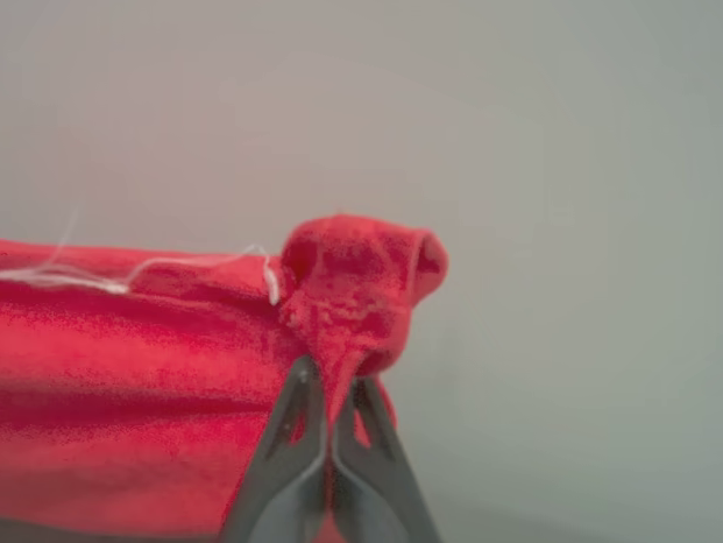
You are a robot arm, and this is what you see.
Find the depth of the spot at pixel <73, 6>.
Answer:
I'd estimate 29.3 cm.
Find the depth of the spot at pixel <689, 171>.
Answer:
I'd estimate 29.0 cm.
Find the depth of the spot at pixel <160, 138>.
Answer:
I'd estimate 32.3 cm.
